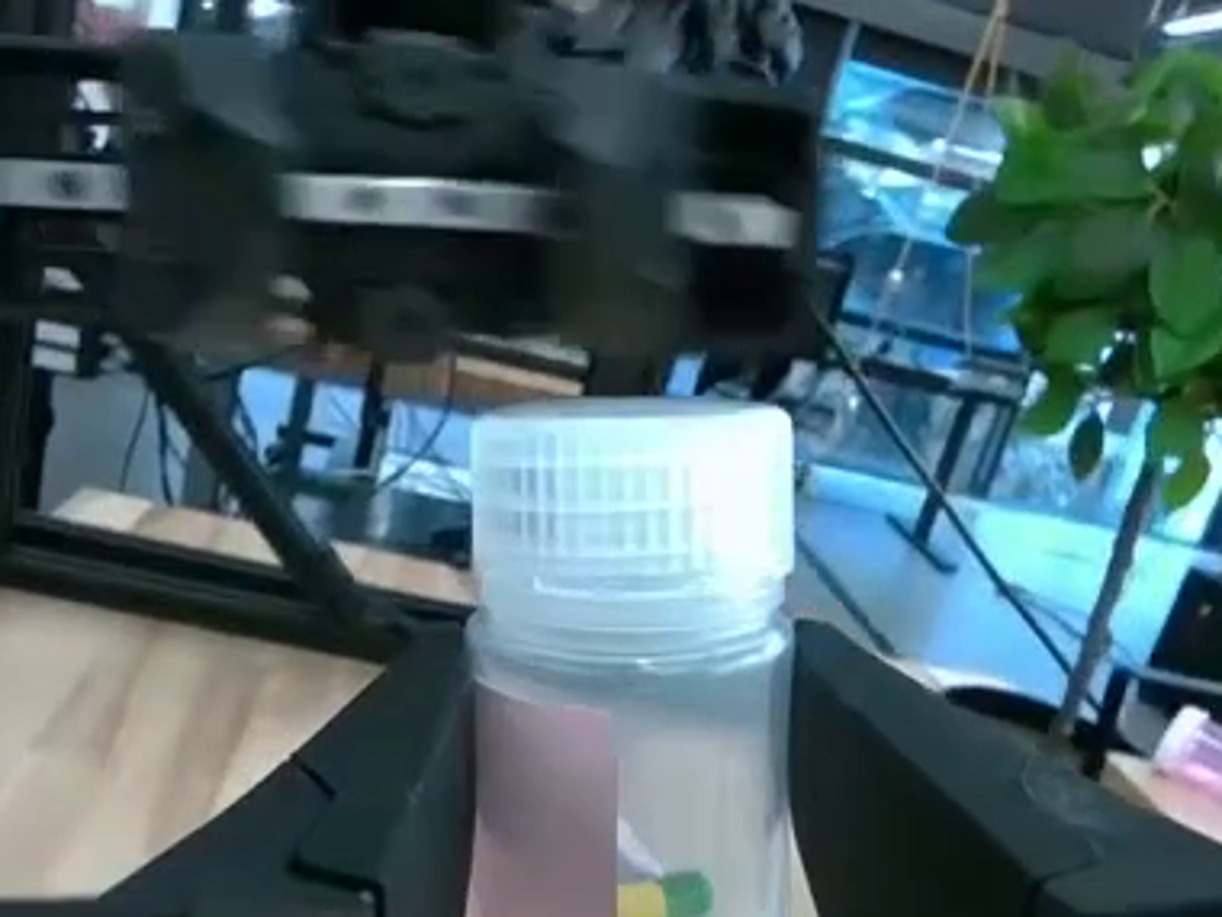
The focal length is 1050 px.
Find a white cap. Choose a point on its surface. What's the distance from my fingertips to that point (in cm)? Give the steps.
Where the fingertips would meet: pixel (653, 680), depth ≈ 10.9 cm
White cap: pixel (635, 490), depth ≈ 9.0 cm
Forward = object depth - fingertip depth = 9.0 - 10.9 = -1.9 cm
Right of the fingertips ≈ -0.3 cm
Down from the fingertips ≈ -1.9 cm
Total distance = √(forward² + right² + down²) = √((-1.9)² + (-0.3)² + (-1.9)²) = 2.7 cm
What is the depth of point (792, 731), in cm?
10.1
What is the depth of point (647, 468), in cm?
9.0
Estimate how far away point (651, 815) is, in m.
0.092
